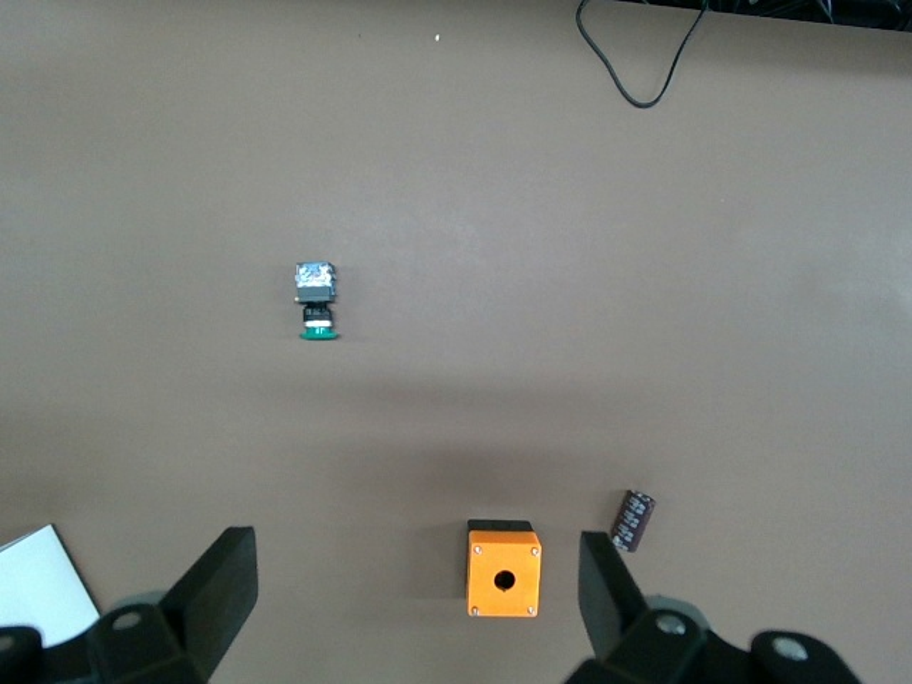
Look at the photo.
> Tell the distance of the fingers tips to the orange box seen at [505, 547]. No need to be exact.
around 0.43 m
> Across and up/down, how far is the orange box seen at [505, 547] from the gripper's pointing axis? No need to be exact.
right 0.06 m, then down 0.19 m
